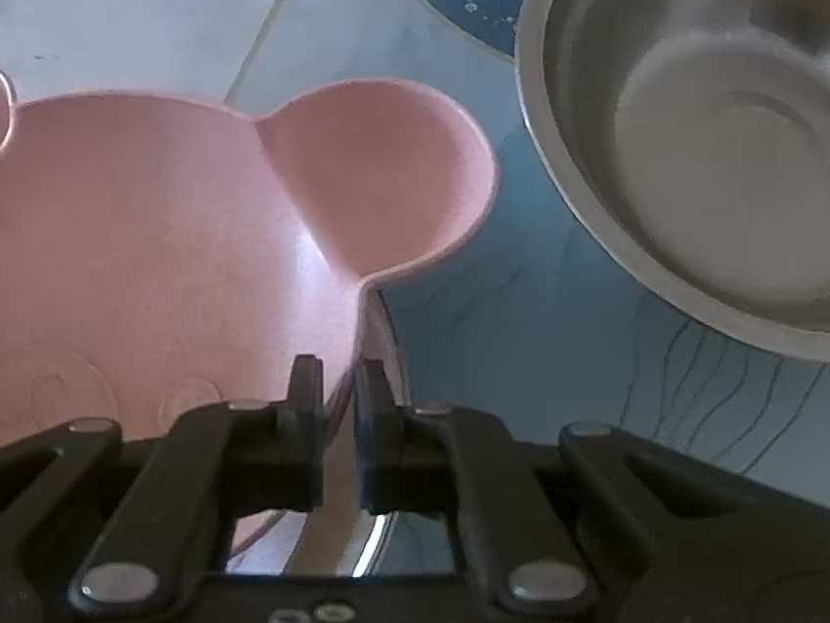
The pink curved handle at (387, 171) — how wide is it in reality (millimetres)? Tell me briefly.
The pink curved handle at (387, 171) measures 51 millimetres across.
Need the farther of the pink curved handle at (387, 171) and the larger steel bowl at (766, 110) from the camera. Use a full sentence.
Between the pink curved handle at (387, 171) and the larger steel bowl at (766, 110), the one lying at greater depth is the larger steel bowl.
